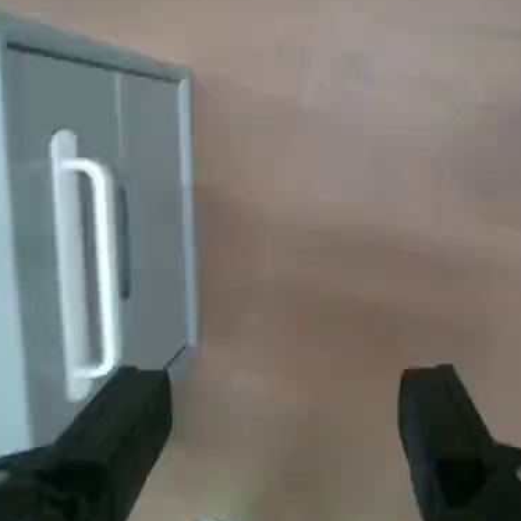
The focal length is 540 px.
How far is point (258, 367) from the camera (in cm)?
67.3
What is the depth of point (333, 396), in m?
0.669
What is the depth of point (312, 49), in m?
0.609
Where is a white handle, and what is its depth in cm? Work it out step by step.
Position in the image: (66, 160)
Edges: (81, 158), (94, 379)
Size in the image = sqrt((94 - 81)**2 + (379 - 158)**2) = 221 px
Physical size ~ 16.9 cm
Distance = focal length * physical size / size in the image = 540 * 16.9 / 221 = 41.3 cm
